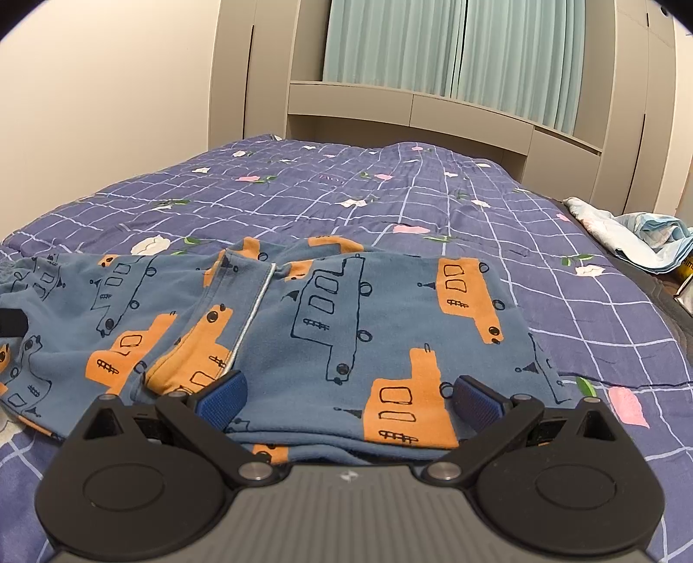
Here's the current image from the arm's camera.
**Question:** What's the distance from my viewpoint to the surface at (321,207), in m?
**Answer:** About 0.446 m

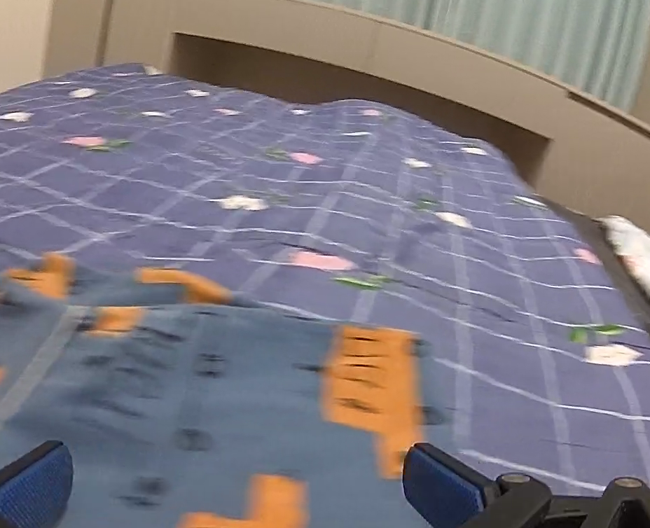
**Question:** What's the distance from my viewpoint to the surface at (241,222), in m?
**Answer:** About 0.410 m

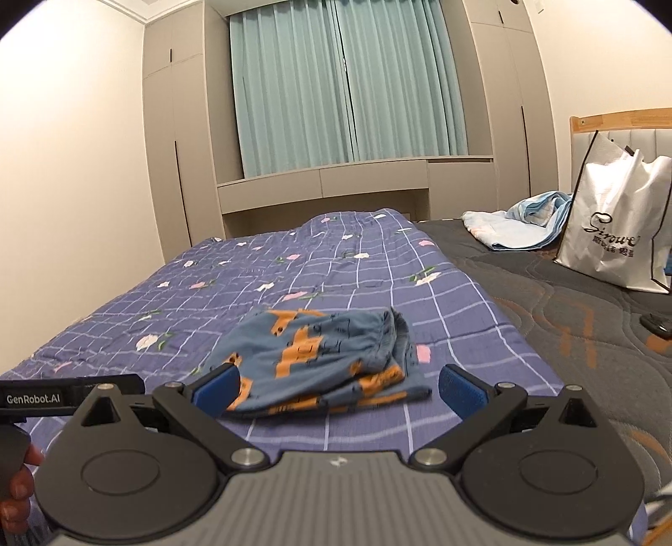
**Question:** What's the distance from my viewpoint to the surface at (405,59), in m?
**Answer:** About 1.925 m

